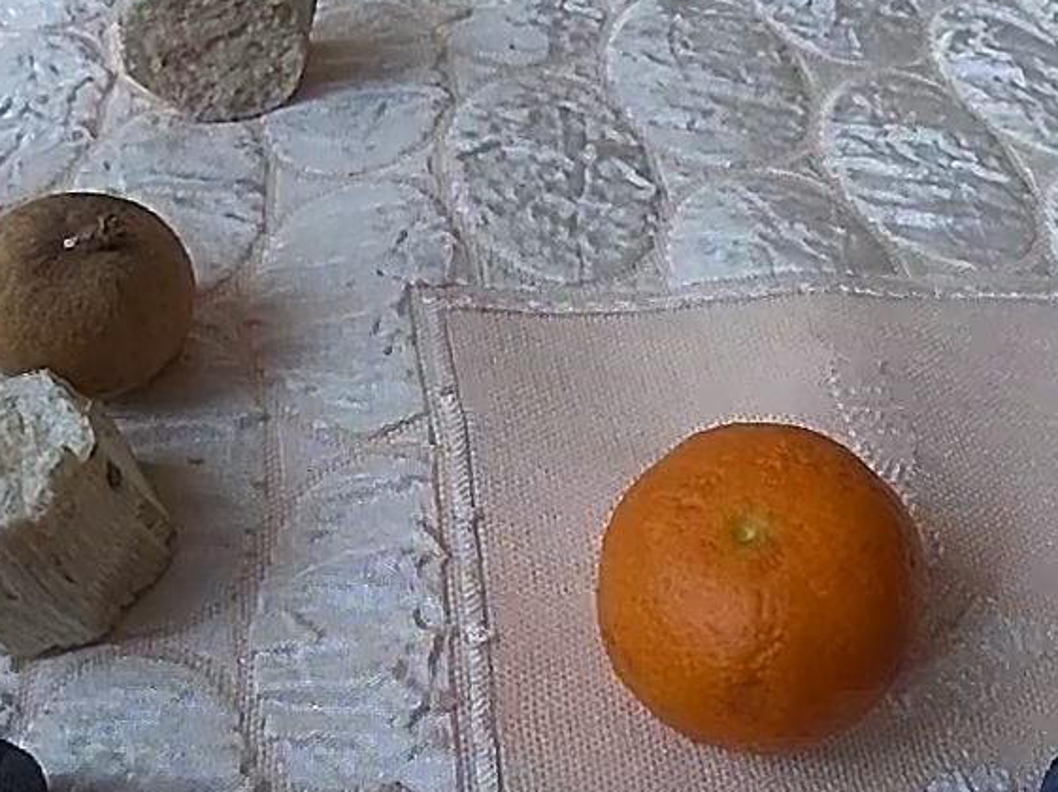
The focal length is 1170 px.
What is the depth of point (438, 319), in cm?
14.9
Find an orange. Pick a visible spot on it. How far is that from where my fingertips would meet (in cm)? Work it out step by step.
Where the fingertips would meet: at (534, 746), depth ≈ 12.9 cm
Orange: at (755, 596), depth ≈ 10.0 cm
Forward = object depth - fingertip depth = 10.0 - 12.9 = -2.9 cm
Right of the fingertips ≈ 1.9 cm
Down from the fingertips ≈ -2.2 cm
Straight-line distance = √(forward² + right² + down²) = √((-2.9)² + 1.9² + (-2.2)²) = 4.1 cm
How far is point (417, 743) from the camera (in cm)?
11.5
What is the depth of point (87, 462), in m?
0.115
